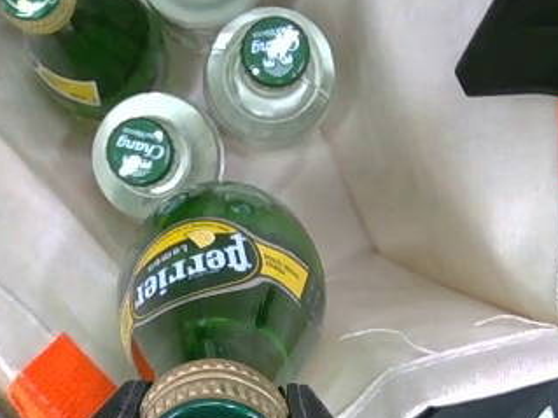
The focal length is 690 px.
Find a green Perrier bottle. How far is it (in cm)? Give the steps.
Position in the image: (223, 292)
Endpoints: (124, 337), (295, 371)
Span in the image = sqrt((295 - 124)^2 + (371 - 337)^2) = 174 px
Real span: about 4.5 cm
Depth = focal length * real span / span in the image = 690 * 4.5 / 174 = 17.8 cm
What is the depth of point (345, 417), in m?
0.23
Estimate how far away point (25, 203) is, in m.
0.28
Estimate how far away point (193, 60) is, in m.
0.40
